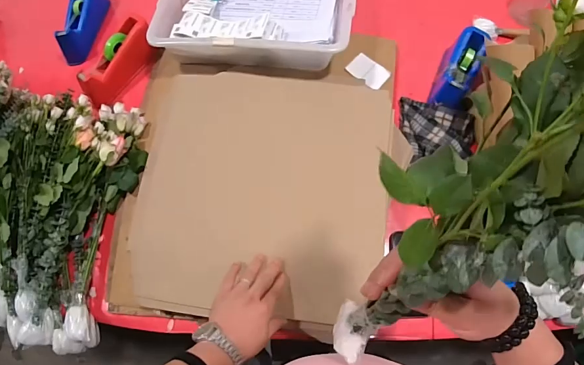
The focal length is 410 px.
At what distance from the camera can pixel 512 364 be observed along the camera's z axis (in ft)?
1.09

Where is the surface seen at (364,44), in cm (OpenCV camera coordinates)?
(15.2, -31.5, 86.9)

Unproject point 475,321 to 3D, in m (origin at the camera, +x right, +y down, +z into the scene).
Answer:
(0.156, 0.121, 0.309)

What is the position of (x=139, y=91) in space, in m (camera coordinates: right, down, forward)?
(-0.358, -0.209, 0.872)

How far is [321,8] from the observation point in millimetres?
850

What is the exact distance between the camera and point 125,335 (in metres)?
1.40

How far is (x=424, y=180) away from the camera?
265 mm

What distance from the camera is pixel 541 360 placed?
0.31 metres

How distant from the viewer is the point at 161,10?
772 mm

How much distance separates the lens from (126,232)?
2.427ft

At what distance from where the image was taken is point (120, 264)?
2.404ft

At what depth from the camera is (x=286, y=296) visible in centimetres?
61.3

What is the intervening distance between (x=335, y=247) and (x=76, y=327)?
1.670ft

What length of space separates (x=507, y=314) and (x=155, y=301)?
0.60 meters
